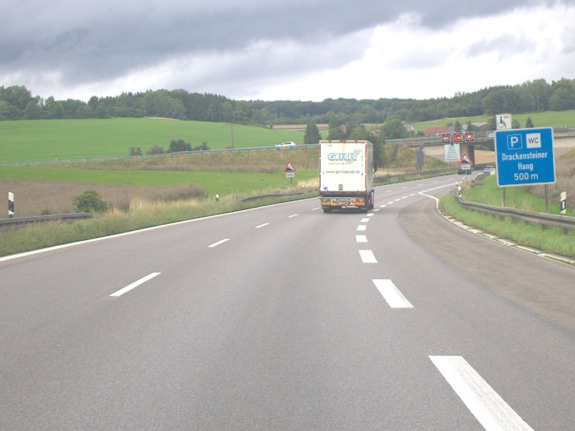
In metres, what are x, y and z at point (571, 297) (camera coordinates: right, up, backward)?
(3.93, -1.12, -21.33)

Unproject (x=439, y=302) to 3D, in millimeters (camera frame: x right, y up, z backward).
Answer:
(2022, -1149, -20543)

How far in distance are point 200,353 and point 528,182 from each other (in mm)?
52948

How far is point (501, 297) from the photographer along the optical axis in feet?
70.5

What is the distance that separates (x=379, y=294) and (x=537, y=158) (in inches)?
1767

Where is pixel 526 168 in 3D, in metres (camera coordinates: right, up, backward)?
(10.19, 1.97, -65.82)

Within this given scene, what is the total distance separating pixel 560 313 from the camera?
61.3 ft

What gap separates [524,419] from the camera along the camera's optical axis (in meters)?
10.3

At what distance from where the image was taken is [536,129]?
216 feet

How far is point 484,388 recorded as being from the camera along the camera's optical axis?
11898mm

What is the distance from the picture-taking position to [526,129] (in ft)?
216

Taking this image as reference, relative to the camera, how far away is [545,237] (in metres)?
39.7

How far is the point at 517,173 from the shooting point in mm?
65865

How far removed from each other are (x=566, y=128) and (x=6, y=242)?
122 ft

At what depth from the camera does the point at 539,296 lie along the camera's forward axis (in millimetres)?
21523

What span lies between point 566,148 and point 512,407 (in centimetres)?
5591

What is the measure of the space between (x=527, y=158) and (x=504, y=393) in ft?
181
